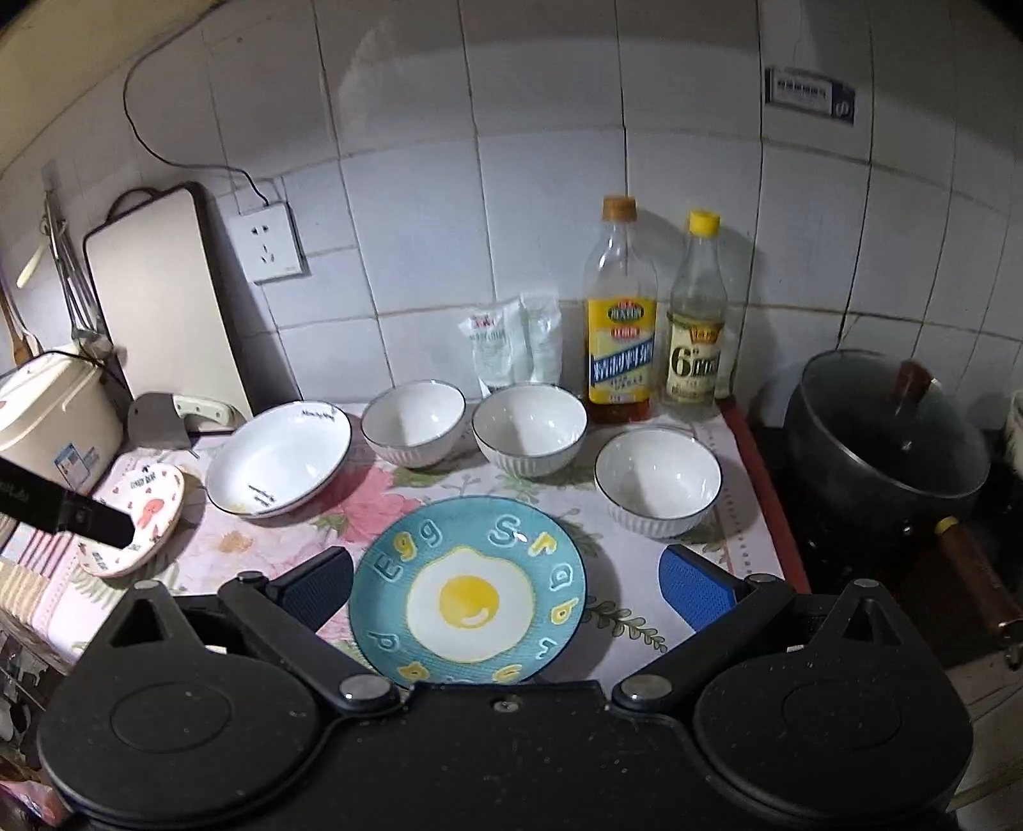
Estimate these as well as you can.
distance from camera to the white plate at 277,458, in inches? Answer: 22.5 inches.
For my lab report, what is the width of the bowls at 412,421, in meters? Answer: 0.120 meters.
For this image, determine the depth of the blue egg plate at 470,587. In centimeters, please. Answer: 40.5 centimeters.
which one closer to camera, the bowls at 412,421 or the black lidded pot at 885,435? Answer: The black lidded pot.
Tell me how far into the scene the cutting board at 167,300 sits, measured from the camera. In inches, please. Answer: 20.3 inches.
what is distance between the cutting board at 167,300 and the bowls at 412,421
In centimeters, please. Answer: 40.0 centimeters.
